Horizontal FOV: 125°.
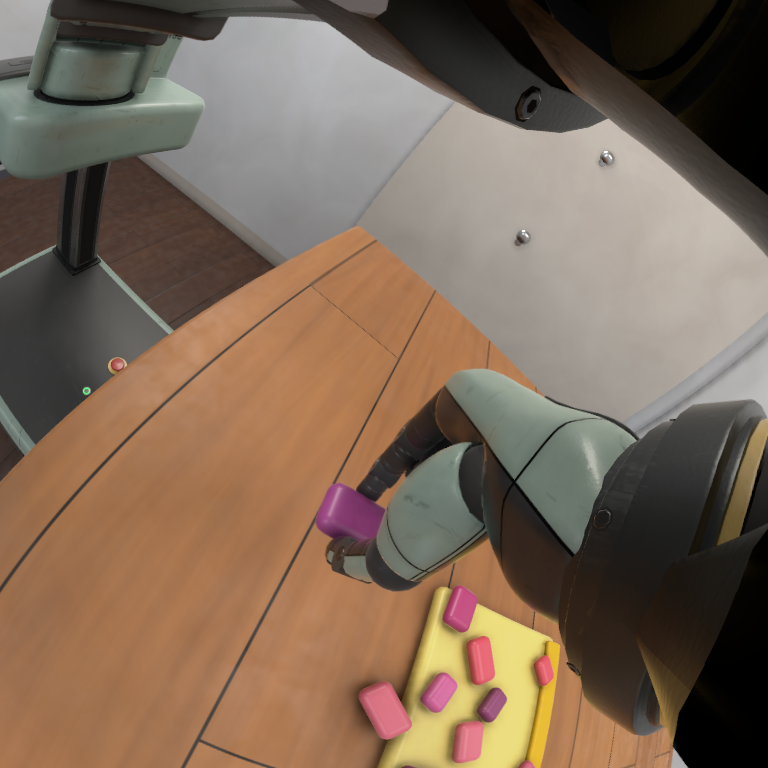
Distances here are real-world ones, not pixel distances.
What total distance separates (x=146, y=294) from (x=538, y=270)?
1.473m

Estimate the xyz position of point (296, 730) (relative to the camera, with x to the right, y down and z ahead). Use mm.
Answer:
(-59, 233, 149)

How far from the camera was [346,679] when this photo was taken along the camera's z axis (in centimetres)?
19.3

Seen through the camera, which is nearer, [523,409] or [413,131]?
[523,409]

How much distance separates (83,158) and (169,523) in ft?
1.502

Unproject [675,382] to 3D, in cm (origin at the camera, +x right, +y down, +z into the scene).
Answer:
(134.6, -0.7, 123.5)

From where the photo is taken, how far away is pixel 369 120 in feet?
3.545

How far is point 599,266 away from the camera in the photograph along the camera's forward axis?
1118mm

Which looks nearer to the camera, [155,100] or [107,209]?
[155,100]

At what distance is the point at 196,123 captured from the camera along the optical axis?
0.408m

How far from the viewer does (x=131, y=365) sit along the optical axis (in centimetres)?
23.2

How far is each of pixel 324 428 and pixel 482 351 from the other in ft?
1.330

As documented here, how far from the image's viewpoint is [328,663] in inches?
7.69

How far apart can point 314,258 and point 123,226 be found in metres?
1.313

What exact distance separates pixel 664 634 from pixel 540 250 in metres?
1.387

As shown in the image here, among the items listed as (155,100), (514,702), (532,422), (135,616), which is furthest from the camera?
(155,100)

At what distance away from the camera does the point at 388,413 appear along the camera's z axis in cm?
38.5

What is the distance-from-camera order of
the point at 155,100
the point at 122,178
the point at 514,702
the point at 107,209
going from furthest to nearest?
the point at 122,178 → the point at 107,209 → the point at 155,100 → the point at 514,702

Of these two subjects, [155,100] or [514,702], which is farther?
[155,100]

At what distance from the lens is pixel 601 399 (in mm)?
1422

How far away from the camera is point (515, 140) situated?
38.02 inches

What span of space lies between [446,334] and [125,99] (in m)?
0.628

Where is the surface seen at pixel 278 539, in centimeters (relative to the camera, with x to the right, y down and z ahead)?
(-7.8, 11.5, 23.5)
